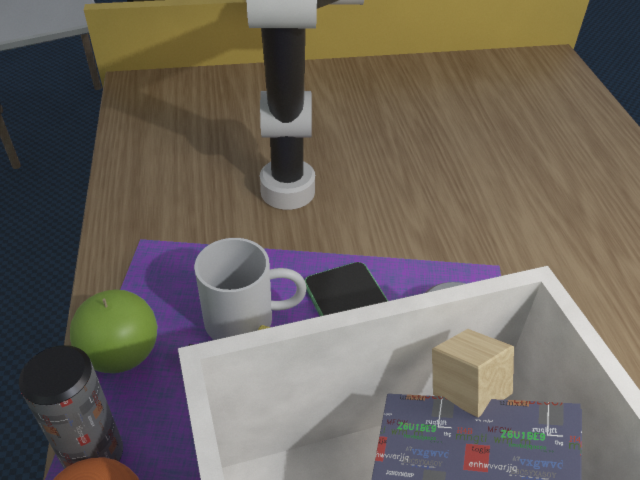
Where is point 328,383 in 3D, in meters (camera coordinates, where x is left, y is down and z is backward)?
(-0.007, 0.117, -0.531)

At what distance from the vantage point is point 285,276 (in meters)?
0.65

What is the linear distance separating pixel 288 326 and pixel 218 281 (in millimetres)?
232

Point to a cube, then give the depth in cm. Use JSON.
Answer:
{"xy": [472, 370], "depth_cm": 46.1}

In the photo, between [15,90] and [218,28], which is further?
[15,90]

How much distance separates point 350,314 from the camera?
490 millimetres

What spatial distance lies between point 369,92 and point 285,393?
626mm

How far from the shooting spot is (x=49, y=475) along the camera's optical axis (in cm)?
57.2

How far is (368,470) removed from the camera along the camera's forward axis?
0.58 m

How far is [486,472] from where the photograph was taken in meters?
0.45

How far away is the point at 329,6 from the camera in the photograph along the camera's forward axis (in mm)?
1034

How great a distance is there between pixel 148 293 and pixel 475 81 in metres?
0.64

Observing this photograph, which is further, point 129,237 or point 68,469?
point 129,237

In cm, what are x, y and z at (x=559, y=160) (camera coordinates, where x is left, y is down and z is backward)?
(-33.6, -11.2, -91.2)

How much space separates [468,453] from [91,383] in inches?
11.25

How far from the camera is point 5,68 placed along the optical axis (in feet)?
8.98

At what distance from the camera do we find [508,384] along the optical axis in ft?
1.60

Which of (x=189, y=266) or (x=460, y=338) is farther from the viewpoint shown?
(x=189, y=266)
